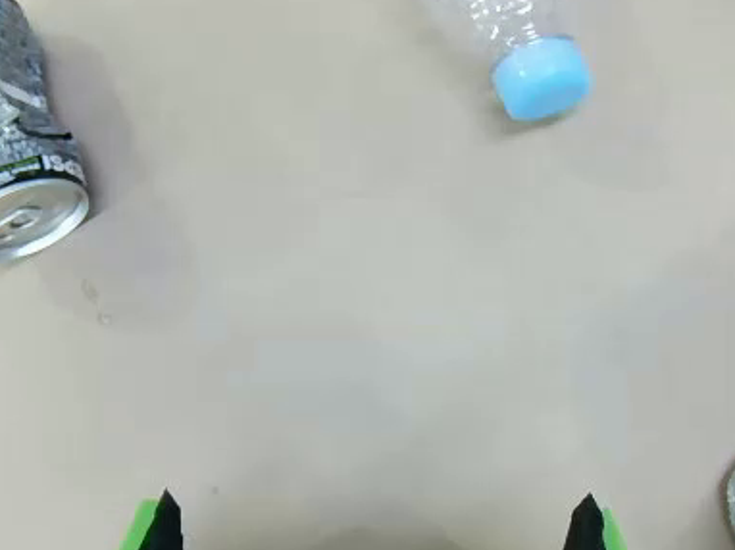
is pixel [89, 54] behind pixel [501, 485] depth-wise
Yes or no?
yes

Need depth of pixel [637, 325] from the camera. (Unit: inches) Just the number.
9.2

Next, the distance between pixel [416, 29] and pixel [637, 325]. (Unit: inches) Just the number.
5.5

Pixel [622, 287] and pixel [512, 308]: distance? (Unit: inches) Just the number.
1.6

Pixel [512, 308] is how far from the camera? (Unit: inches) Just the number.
9.4

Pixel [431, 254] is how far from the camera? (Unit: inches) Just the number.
9.7

